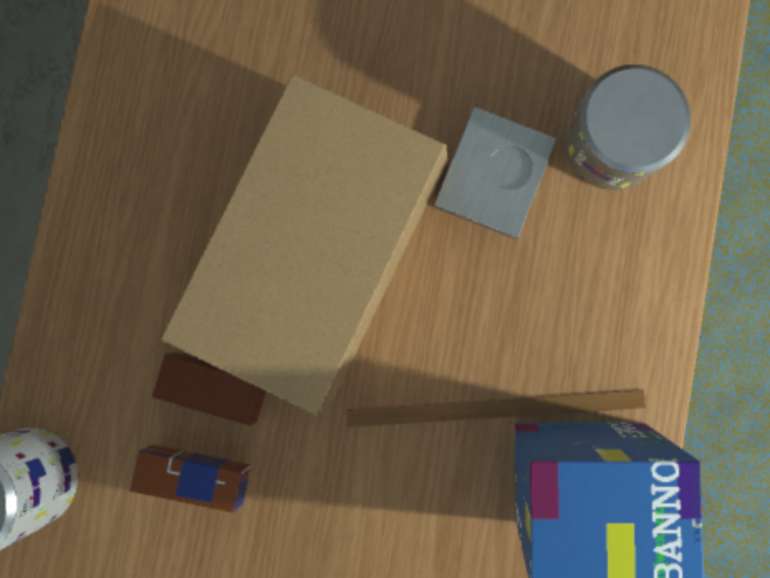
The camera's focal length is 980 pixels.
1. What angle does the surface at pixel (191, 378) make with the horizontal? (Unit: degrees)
0 deg
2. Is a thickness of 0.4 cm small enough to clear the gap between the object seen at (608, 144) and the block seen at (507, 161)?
yes
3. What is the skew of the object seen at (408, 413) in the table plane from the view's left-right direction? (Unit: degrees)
4 deg
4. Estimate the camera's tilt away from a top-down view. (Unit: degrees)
5 deg
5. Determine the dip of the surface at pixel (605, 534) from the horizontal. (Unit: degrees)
0 deg
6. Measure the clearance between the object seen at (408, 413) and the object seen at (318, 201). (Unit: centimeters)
1.2 cm
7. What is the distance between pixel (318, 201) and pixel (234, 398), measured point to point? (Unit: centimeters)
16.4 cm
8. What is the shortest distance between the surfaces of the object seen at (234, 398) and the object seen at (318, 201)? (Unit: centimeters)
0.4 cm
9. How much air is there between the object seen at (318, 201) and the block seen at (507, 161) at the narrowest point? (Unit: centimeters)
0.5 cm
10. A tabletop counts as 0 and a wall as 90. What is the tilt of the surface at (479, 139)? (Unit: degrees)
0 deg
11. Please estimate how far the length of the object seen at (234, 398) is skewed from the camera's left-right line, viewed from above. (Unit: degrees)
16 deg
